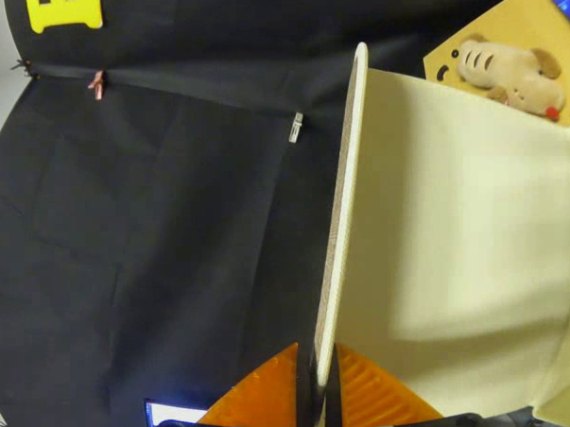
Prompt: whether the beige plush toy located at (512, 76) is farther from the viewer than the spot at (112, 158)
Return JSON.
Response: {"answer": false}

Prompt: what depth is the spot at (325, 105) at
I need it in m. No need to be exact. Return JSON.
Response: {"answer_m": 0.88}

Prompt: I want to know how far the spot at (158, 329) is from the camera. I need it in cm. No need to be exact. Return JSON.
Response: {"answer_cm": 70}

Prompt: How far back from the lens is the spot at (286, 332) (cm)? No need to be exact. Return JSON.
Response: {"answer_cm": 77}

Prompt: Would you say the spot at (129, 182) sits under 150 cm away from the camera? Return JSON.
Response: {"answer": true}

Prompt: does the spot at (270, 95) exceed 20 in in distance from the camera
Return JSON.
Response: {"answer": true}

